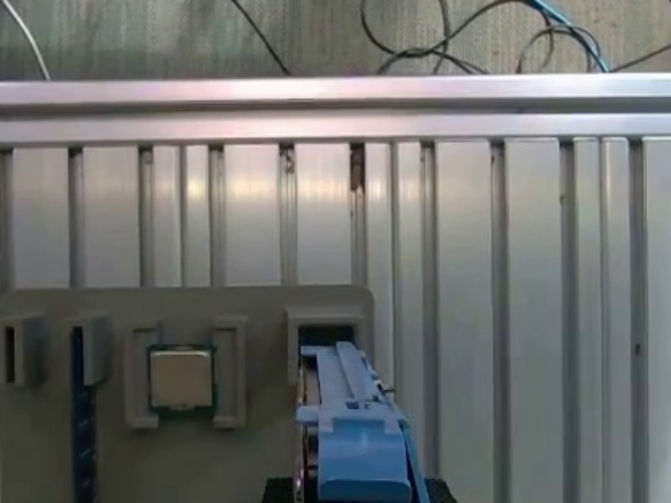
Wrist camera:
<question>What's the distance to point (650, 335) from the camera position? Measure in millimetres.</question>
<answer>Approx. 373 mm</answer>
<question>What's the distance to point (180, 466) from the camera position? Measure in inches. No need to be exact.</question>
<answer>Approx. 14 in</answer>
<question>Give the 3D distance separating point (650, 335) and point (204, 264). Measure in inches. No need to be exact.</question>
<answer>Approx. 10 in</answer>
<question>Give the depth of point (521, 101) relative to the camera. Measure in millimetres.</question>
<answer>Approx. 371 mm</answer>
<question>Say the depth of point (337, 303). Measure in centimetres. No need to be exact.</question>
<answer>Approx. 35 cm</answer>
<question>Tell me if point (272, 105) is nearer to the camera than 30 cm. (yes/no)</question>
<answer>No</answer>
